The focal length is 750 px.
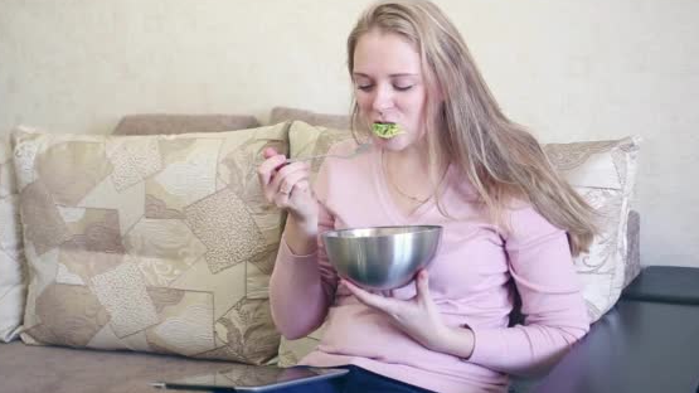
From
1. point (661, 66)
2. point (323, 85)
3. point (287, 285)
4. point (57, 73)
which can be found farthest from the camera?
point (57, 73)

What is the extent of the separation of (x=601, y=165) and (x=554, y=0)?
1.62 feet

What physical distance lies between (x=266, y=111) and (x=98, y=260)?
584 millimetres

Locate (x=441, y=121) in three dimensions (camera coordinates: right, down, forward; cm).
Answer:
(15, -12, 124)

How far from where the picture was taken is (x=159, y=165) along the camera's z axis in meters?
1.71

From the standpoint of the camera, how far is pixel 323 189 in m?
1.32

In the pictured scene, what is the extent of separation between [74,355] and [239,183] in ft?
1.92

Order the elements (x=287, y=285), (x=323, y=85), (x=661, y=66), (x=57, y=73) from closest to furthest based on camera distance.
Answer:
1. (x=287, y=285)
2. (x=661, y=66)
3. (x=323, y=85)
4. (x=57, y=73)

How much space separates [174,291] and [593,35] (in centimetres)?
108

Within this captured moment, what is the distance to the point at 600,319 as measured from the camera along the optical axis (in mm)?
1243

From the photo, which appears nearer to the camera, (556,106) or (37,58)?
(556,106)

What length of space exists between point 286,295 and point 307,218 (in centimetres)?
18

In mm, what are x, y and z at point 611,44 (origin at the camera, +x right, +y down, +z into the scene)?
(556, -322, 1583)

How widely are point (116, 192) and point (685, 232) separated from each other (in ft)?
4.16

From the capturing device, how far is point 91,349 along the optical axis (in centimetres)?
179

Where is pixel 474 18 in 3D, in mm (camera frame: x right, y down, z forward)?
(286, -409, 1710)

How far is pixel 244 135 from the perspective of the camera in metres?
1.69

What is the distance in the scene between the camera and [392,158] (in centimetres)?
131

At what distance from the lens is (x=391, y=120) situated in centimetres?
115

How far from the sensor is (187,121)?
6.52 ft

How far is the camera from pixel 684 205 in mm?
1561

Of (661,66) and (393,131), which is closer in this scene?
(393,131)

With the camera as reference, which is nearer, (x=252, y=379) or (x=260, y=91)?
(x=252, y=379)
